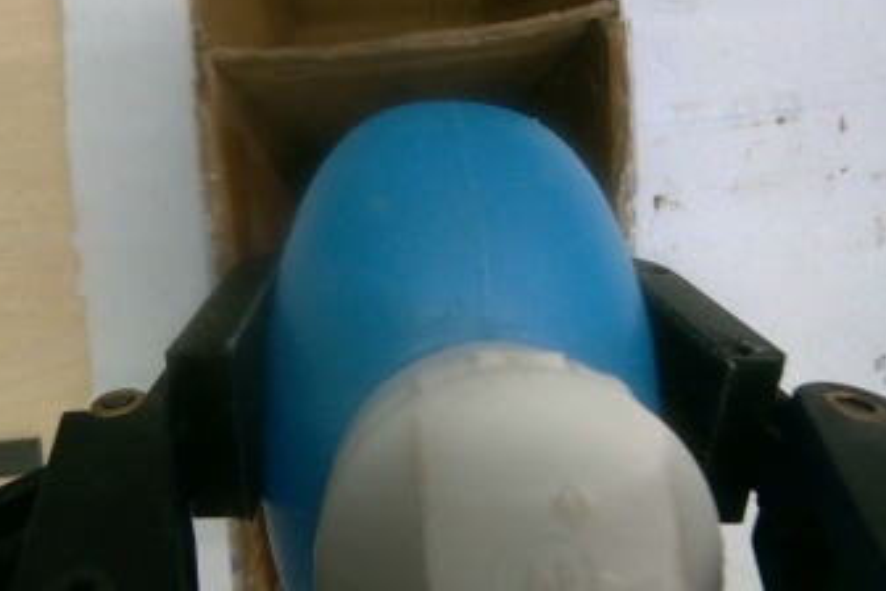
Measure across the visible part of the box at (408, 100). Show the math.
Real span ≈ 9.8 cm
Edge pixels: (202, 115), (626, 85)
Span in the image = √((626 − 202)² + (115 − 85)²) = 425 px
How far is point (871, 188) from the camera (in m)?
0.294
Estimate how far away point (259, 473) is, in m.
0.083
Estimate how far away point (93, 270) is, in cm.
30.7
